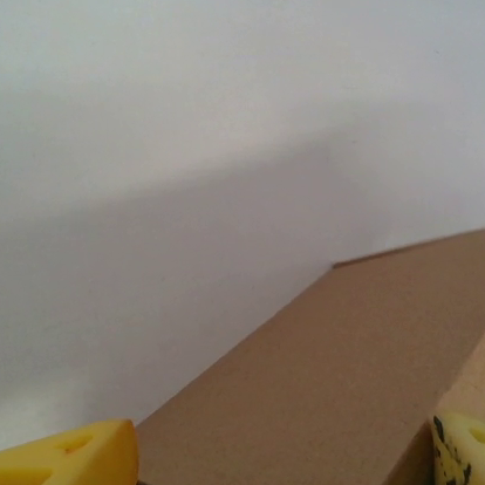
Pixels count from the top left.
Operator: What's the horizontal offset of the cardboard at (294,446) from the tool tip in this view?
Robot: About 3 mm to the right, I think.
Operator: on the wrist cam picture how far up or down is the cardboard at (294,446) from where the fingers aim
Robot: Around 8 mm down, I think.
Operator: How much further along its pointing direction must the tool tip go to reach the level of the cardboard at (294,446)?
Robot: 6 mm or so.
